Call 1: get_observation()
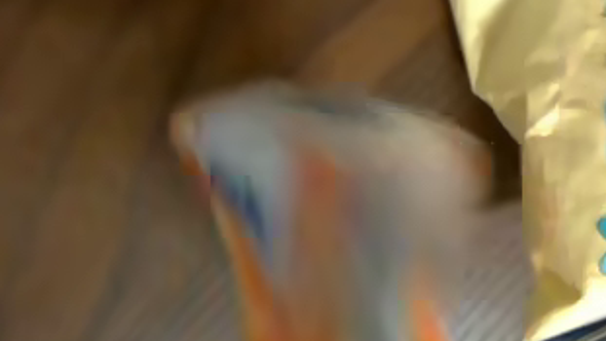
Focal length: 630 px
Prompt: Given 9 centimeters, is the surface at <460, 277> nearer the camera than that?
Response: no

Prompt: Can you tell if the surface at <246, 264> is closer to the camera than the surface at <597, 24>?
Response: no

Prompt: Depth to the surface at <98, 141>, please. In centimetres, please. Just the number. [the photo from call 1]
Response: 16

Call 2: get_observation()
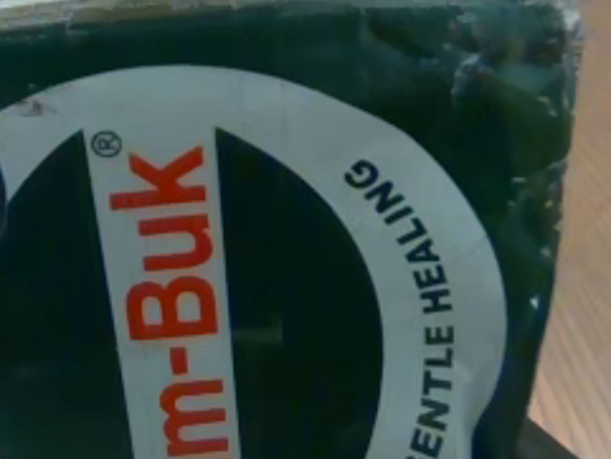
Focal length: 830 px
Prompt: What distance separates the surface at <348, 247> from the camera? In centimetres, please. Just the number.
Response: 7

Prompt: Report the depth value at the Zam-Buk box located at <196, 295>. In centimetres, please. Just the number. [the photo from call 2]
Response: 7

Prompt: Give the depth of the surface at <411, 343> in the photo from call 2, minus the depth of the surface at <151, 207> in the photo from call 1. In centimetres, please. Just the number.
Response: -9

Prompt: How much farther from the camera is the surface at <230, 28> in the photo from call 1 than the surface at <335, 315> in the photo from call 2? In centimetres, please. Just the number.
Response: 9

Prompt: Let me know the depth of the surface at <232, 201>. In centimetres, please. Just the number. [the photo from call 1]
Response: 17

